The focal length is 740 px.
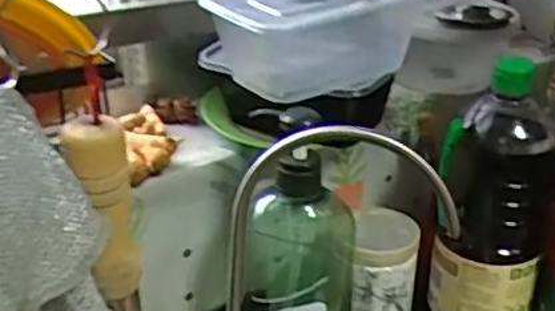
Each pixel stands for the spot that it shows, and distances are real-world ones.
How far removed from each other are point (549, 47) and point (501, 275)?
1.302ft

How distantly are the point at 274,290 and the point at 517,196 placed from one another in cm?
23.3

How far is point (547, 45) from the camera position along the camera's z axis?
955 millimetres

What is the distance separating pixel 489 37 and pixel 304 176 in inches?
11.80

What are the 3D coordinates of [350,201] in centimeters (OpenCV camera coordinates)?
(7.5, 4.7, 75.9)

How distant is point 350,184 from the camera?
2.499 ft

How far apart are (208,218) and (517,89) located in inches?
11.69

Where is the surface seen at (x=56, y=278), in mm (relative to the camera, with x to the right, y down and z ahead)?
(-92, 52, 318)

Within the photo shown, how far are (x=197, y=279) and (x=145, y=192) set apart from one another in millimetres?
116

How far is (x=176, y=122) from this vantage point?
2.319 ft

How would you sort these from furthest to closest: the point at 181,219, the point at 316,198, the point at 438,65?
the point at 438,65
the point at 181,219
the point at 316,198

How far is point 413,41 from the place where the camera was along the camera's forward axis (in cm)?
77.0

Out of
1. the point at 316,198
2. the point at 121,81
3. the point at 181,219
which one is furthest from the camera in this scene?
the point at 121,81

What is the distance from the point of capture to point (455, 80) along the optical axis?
0.854 m

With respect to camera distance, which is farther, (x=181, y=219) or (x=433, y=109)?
(x=433, y=109)

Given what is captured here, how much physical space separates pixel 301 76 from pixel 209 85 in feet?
0.497

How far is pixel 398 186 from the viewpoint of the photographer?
31.44 inches

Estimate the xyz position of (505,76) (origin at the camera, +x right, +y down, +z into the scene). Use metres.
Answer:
(0.200, -0.070, 0.639)

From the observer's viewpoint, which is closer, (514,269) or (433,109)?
(514,269)

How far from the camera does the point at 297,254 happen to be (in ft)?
2.035

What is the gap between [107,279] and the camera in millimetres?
376

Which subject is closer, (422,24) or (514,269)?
(514,269)

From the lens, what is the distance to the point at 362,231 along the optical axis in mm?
711
